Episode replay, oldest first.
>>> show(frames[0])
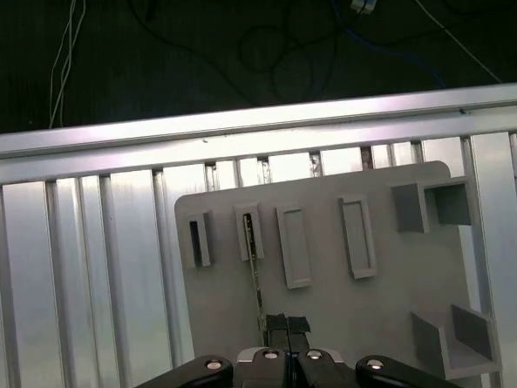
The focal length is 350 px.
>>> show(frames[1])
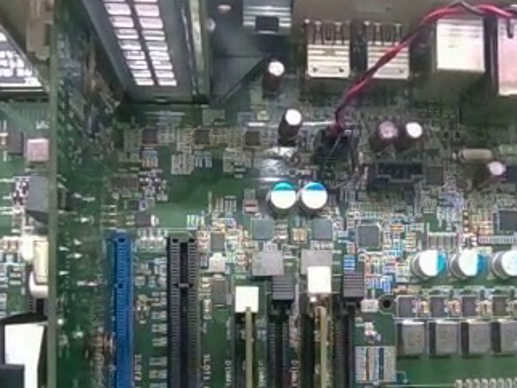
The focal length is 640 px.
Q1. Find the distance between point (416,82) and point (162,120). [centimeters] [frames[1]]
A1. 7.8 cm.

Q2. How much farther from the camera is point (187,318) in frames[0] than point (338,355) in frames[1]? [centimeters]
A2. 6.5 cm.

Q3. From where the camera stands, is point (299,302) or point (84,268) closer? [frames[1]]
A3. Point (84,268).

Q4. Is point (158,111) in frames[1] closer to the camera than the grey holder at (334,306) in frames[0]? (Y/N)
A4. Y.

